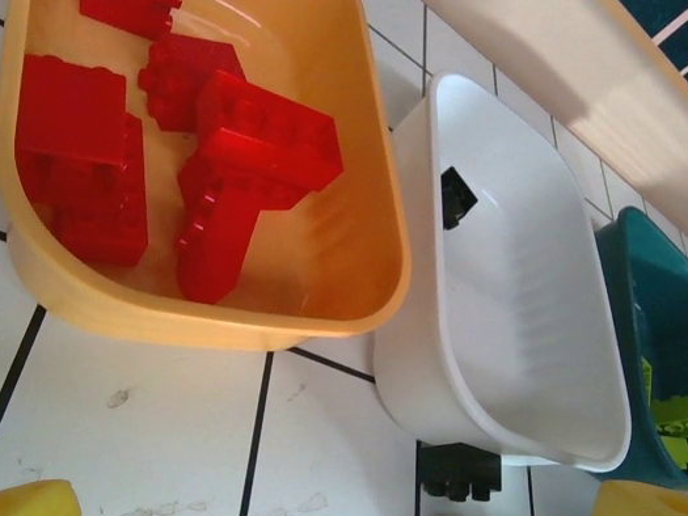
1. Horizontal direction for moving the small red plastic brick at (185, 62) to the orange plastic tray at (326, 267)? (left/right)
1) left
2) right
2
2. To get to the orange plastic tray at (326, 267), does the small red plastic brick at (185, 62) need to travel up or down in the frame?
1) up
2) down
2
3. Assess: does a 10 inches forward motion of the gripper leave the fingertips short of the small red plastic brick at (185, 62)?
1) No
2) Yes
1
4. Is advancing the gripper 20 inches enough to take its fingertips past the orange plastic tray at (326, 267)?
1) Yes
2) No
1
